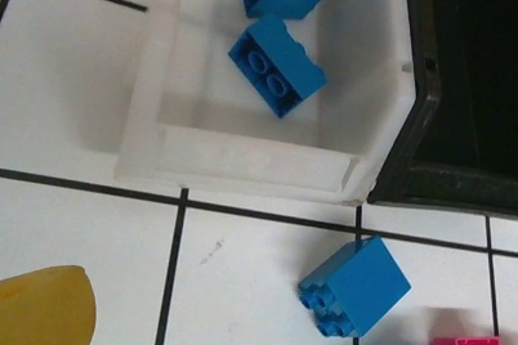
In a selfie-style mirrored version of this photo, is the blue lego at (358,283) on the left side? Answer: Yes.
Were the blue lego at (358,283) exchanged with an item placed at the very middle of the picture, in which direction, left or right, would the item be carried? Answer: Right.
